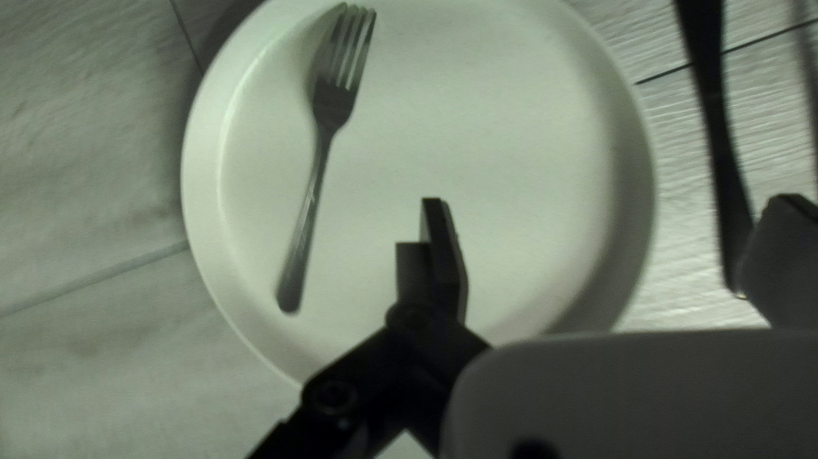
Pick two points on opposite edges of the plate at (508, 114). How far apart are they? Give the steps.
Actual size: about 24.2 cm
Opposite edges: (181, 196), (639, 115)
Size in the image = sqrt((639 - 181)^2 + (196 - 115)^2) = 465 px
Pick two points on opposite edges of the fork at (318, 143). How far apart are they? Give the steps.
Actual size: about 18.0 cm
Opposite edges: (278, 305), (353, 5)
Size in the image = sqrt((353 - 278)^2 + (305 - 5)^2) = 309 px
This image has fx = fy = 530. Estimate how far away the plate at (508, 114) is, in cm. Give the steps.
Distance from the camera = focal length * actual size / size in the image = 530 * 24.2 / 465 = 27.6 cm
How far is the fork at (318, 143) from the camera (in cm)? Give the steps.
Distance from the camera = focal length * actual size / size in the image = 530 * 18.0 / 309 = 30.9 cm
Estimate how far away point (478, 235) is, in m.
0.297
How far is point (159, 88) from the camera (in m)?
0.309
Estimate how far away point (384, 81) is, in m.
0.284
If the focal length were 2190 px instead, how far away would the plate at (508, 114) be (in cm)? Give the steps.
Distance from the camera = focal length * actual size / size in the image = 2190 * 24.2 / 465 = 114.0 cm
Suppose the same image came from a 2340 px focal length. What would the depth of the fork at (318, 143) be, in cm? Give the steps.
Distance from the camera = focal length * actual size / size in the image = 2340 * 18.0 / 309 = 136.3 cm
